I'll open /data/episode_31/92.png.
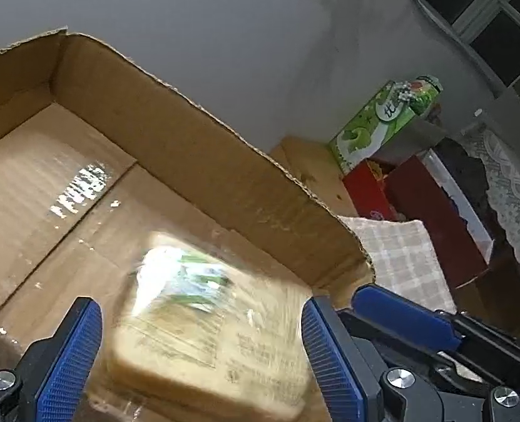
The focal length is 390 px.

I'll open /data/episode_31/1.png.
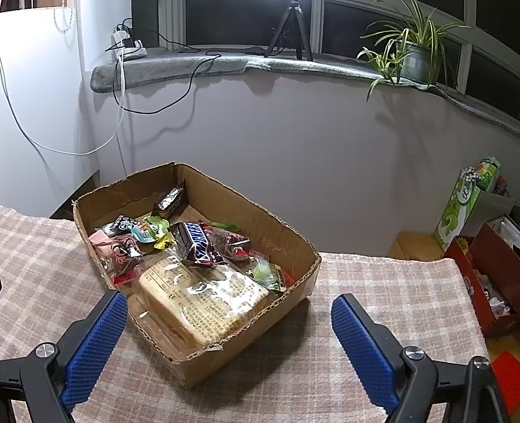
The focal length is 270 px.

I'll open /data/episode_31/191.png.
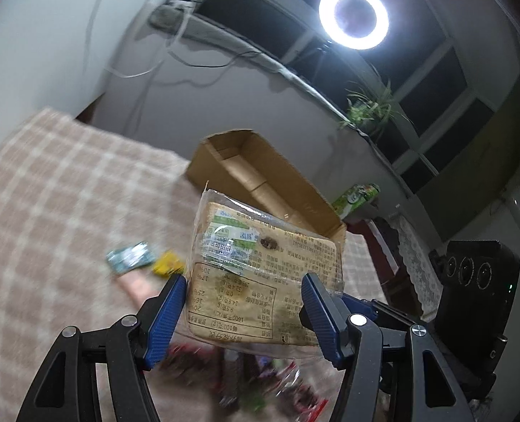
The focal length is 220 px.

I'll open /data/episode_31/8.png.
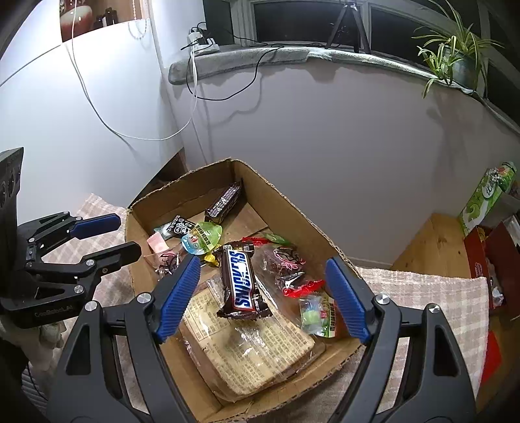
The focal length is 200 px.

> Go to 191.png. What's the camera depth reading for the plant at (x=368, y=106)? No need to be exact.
Approx. 706 millimeters
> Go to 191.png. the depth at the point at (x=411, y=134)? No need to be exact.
Approx. 1712 millimeters
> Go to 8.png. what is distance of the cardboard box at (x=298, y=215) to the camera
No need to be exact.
Approx. 195 millimeters
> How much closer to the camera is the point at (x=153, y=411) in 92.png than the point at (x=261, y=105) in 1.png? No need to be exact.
457 millimeters
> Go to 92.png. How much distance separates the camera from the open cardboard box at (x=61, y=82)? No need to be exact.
Approx. 233 millimeters
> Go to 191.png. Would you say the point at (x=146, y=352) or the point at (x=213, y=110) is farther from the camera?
The point at (x=213, y=110)
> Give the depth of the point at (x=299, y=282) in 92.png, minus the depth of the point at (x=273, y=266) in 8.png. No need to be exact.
102 millimeters
